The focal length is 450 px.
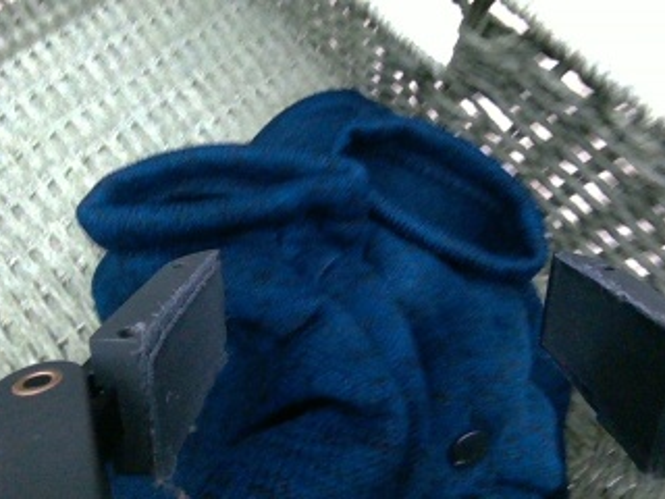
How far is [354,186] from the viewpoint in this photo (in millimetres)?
135

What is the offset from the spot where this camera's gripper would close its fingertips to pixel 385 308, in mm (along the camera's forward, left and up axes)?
(13, -2, -9)

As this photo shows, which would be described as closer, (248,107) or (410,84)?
(410,84)

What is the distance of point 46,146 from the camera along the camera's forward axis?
0.795 ft

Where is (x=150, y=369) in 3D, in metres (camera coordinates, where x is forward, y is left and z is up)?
(0.067, 0.027, -0.018)

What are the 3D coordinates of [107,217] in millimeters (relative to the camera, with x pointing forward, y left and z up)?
(140, 69, 10)

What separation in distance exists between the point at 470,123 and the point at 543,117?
0.039m

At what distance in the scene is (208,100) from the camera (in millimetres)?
246

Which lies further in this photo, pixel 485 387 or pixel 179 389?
pixel 485 387

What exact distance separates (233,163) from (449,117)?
9.3 cm

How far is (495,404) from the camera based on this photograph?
123 millimetres

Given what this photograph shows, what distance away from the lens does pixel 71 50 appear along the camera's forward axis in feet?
0.848

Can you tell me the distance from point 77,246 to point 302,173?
146 millimetres

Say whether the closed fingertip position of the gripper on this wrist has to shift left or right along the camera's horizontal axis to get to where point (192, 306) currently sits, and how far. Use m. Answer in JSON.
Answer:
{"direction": "left", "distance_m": 0.038}

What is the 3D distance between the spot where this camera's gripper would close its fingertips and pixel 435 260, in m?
0.034

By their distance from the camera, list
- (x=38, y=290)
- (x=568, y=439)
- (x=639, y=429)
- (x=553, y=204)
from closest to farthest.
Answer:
(x=639, y=429) → (x=553, y=204) → (x=568, y=439) → (x=38, y=290)

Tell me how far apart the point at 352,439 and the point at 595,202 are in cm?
11.1

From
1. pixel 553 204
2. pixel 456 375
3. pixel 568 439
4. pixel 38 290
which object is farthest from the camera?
pixel 38 290

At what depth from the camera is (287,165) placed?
143 mm

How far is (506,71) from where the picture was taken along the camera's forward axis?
0.138 metres

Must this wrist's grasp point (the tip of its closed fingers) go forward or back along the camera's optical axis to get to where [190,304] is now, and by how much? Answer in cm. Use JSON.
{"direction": "back", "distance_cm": 3.3}

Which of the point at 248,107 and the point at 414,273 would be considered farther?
the point at 248,107

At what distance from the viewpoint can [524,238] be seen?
0.152 m

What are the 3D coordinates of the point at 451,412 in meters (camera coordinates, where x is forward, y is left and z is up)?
(0.130, -0.035, -0.047)

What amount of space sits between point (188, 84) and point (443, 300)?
19.2 centimetres

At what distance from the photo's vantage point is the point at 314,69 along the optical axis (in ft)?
0.814

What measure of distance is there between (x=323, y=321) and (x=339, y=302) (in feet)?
0.033
